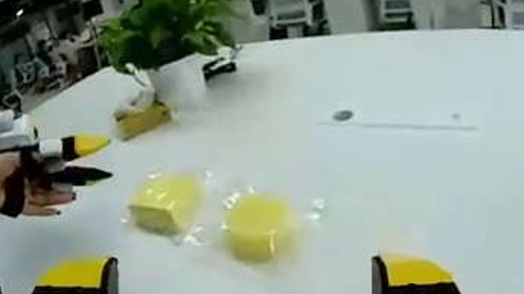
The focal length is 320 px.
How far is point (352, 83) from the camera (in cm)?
69.8
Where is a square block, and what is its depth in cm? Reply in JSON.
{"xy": [165, 203], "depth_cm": 41.9}
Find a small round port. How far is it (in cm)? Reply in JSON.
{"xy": [341, 118], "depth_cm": 57.2}
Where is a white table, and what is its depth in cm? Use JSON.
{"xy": [517, 154], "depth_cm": 33.3}
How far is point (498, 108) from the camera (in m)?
0.437
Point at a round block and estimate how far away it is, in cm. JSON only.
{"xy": [258, 223], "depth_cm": 34.4}
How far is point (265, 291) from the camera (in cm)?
29.8
